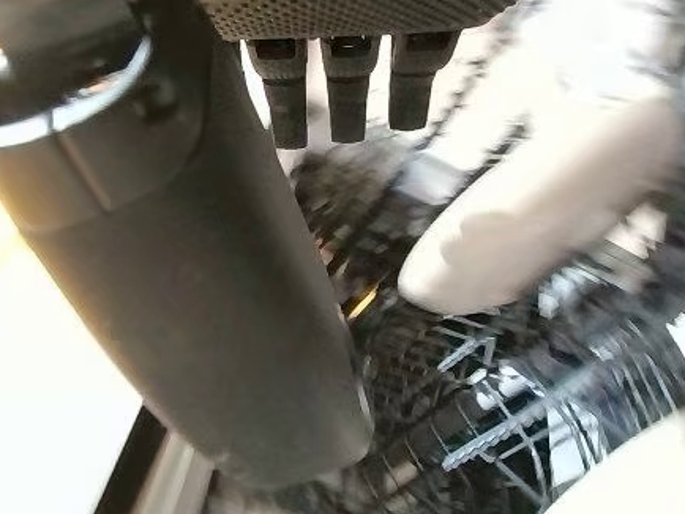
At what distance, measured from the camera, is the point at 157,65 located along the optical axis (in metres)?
0.048

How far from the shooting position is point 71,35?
1.82 inches

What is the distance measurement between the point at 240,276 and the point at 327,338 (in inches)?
1.03

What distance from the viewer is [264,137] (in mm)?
67

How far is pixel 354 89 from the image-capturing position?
5.77 inches

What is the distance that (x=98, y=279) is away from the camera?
5.9 cm

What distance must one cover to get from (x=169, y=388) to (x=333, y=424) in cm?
3.5

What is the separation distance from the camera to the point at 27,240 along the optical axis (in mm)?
59

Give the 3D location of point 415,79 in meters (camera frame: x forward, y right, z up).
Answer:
(0.135, 0.021, 0.050)

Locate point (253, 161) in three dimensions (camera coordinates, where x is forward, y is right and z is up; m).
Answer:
(0.062, -0.012, 0.013)

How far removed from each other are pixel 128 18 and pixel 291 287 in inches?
1.66

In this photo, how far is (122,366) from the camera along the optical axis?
0.074m

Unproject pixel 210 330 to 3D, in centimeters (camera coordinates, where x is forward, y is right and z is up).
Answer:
(6.8, -1.9, -1.0)

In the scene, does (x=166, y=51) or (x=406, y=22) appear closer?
(x=166, y=51)

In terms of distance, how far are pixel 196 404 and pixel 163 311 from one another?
0.074 ft

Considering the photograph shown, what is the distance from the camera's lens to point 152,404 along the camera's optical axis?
0.080 m

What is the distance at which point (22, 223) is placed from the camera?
5.5 centimetres

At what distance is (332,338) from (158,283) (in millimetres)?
36

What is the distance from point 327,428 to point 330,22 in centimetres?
7.4

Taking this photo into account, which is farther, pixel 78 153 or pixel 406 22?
pixel 406 22

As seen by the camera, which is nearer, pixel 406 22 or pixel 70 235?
pixel 70 235
